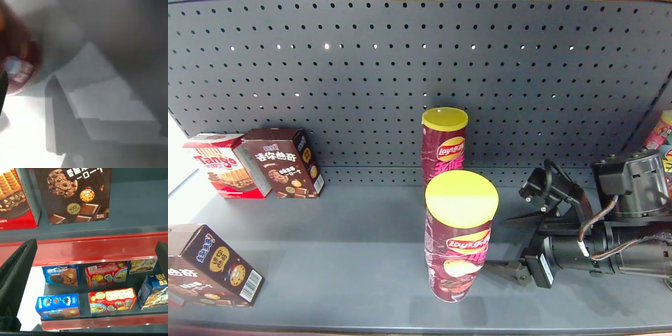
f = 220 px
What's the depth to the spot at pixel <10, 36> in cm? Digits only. 13.6
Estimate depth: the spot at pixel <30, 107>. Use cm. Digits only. 18.8
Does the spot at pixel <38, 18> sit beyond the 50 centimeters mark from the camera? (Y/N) N
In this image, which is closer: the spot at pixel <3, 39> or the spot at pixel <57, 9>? spot at pixel <3, 39>
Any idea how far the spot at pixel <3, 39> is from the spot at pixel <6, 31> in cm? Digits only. 0.6
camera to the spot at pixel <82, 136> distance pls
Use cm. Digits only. 18.0
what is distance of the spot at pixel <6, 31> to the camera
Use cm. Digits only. 13.0
